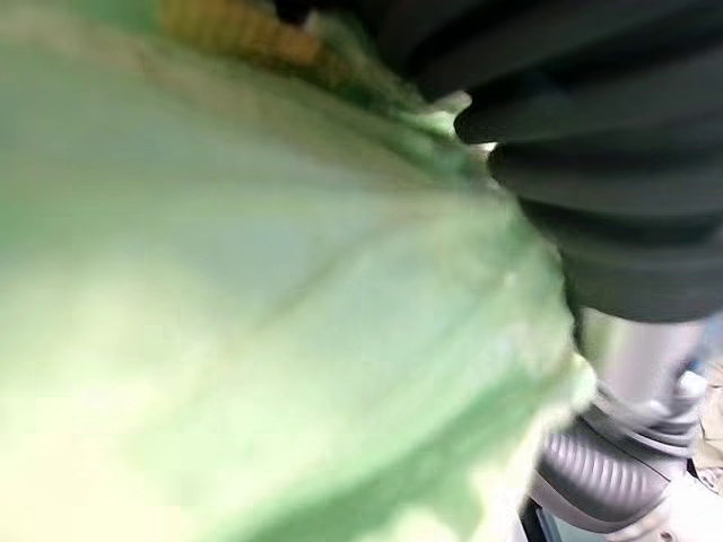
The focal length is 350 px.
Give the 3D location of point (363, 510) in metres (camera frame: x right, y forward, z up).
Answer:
(-0.001, 0.080, -0.050)

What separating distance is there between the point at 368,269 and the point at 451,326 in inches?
1.15

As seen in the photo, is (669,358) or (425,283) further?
(669,358)

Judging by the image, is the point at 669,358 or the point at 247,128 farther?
the point at 669,358

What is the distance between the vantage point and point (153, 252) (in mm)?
69

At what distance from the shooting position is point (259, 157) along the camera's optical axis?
69mm

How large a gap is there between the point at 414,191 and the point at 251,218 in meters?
0.041

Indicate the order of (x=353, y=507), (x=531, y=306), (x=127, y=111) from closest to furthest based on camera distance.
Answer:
(x=127, y=111) → (x=353, y=507) → (x=531, y=306)

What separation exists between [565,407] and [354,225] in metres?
0.088

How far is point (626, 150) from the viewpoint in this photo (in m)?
0.062

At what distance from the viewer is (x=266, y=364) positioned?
7.0 centimetres

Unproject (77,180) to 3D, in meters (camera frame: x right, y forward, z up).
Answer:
(-0.050, 0.061, 0.019)

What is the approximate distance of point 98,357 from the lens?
0.204ft

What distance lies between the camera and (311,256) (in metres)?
0.079

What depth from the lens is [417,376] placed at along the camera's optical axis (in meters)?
0.089

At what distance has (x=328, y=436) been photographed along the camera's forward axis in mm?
73

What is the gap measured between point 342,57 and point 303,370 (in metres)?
0.059

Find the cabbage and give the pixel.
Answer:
(225, 316)
